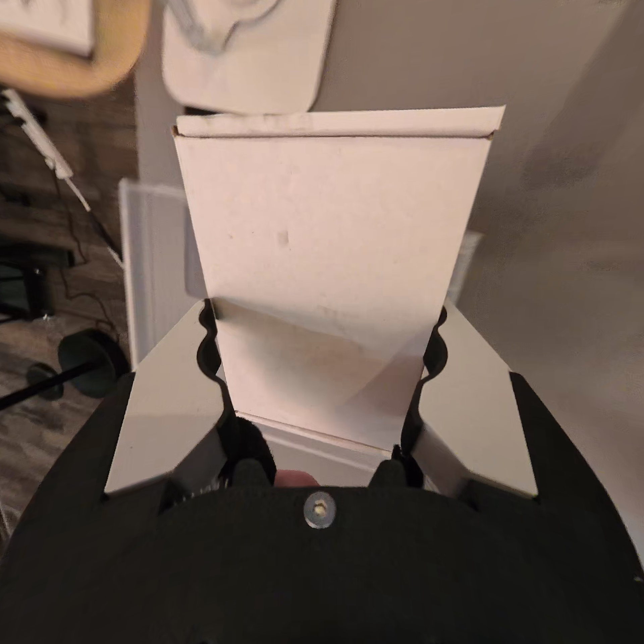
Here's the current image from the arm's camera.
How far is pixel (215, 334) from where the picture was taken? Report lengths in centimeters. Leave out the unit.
12.3
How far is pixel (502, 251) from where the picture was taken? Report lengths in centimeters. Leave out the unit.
26.3
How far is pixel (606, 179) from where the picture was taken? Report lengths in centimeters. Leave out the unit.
23.0
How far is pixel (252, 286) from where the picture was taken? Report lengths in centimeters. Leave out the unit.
12.0
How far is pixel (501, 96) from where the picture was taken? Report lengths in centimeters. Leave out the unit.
23.0
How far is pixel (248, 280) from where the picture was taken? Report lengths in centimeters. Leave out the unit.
12.0
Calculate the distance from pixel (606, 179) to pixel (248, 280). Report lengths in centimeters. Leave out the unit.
31.4
